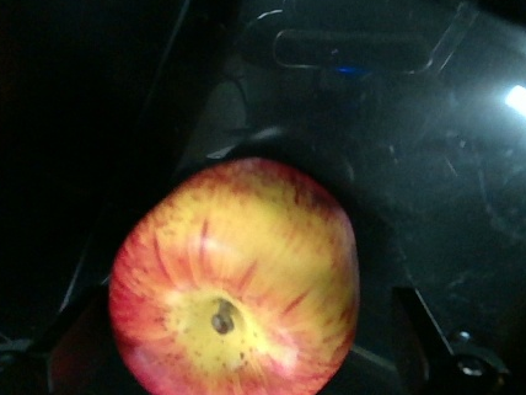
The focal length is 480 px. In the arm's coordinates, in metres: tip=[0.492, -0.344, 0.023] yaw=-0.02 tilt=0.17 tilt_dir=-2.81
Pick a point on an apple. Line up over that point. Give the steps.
Apple: pixel (234, 282)
Going straight down, the gripper lands at: (250, 314)
Gap right in the image ≈ 0.007 m (measured in the arm's xy plane; from this camera angle, the point appears left of the landing spot)
Gap up in the image ≈ 0.033 m
Image right, in the arm's axes = (cos(yaw), sin(yaw)) = (cos(-0.02), sin(-0.02)) = (1.000, -0.020)
Image up, in the arm's axes = (-sin(yaw), cos(yaw)) = (0.020, 1.000)
Move = gap right · image right + gap up · image up = 0.007 · (1.000, -0.020) + 0.033 · (0.020, 1.000) = (0.008, 0.033) m
Goal = tip + move = (0.492, -0.344) + (0.008, 0.033) = (0.500, -0.311) m
Distance to move = √(0.008² + 0.033²) = 0.034 m
Already lined up (within 0.02 m)? 0.034 ≥ 0.02, so no
